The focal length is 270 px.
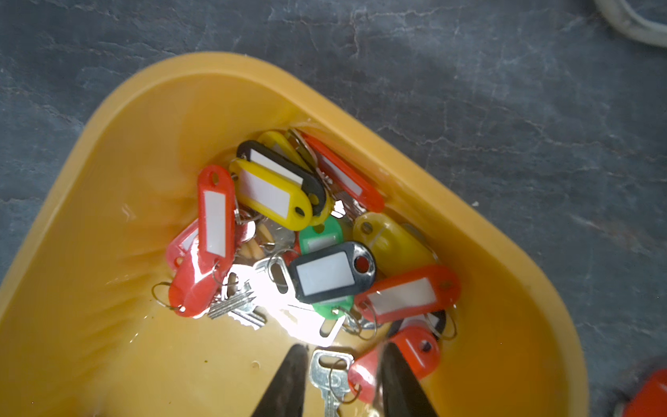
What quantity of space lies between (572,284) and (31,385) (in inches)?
10.01

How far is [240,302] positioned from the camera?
145mm

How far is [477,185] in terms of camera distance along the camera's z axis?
127 millimetres

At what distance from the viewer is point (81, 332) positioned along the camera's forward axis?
134 mm

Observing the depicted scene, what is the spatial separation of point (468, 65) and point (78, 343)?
0.744 ft

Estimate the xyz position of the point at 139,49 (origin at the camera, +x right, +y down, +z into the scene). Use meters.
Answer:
(-0.108, -0.083, 0.149)

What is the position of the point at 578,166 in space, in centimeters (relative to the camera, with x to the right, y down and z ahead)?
(11.5, -1.8, 12.0)

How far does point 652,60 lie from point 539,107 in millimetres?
50

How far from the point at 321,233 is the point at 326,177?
25mm

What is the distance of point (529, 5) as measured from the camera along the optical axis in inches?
4.62

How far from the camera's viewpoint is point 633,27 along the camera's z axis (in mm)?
109

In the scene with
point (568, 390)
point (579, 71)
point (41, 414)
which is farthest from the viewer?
point (41, 414)

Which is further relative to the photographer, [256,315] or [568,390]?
[256,315]

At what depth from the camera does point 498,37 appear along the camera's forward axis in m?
0.12

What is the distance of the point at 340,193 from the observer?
0.13m

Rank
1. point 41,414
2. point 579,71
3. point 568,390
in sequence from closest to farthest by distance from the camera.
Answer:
point 568,390 < point 579,71 < point 41,414

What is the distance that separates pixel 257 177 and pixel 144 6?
116 mm

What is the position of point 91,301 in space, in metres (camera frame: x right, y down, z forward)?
(-0.111, 0.040, 0.128)

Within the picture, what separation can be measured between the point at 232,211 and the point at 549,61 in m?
0.16

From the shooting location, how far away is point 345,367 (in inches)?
5.53

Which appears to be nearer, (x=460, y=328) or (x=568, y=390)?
(x=568, y=390)

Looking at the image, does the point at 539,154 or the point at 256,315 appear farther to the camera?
the point at 256,315

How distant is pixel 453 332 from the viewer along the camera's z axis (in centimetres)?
12.4
